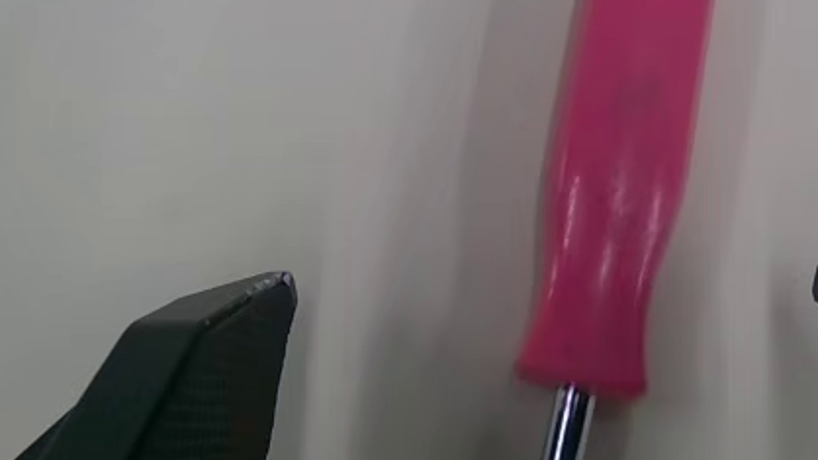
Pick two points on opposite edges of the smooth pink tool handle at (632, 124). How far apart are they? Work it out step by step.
Real size ≈ 1.9 cm
Edge pixels: (558, 111), (691, 135)
Apparent size = √((691 − 558)² + (135 − 111)²) = 135 px
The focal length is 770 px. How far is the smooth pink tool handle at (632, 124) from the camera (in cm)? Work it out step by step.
Distance from the camera = focal length × real size / apparent size = 770 × 1.9 / 135 = 10.8 cm
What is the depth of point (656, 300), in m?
0.11
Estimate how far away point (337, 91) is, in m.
0.12
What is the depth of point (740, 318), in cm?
11.1
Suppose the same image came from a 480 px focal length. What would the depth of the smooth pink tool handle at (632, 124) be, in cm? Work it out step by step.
Distance from the camera = focal length × real size / apparent size = 480 × 1.9 / 135 = 6.8 cm
